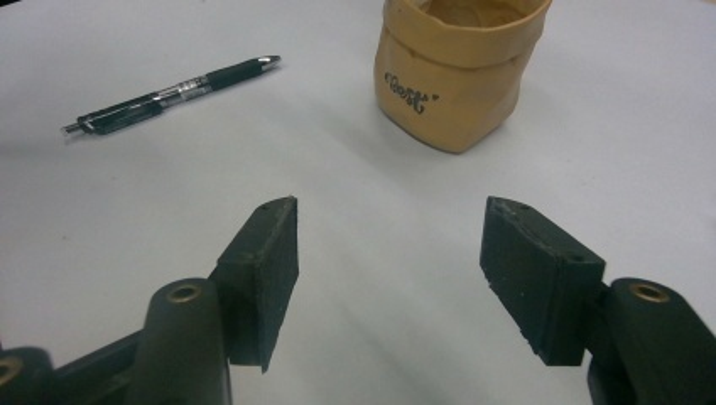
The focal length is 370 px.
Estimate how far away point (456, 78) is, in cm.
17.1
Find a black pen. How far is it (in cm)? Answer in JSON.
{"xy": [105, 122], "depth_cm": 23.2}
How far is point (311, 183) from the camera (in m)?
0.205
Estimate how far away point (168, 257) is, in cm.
18.2
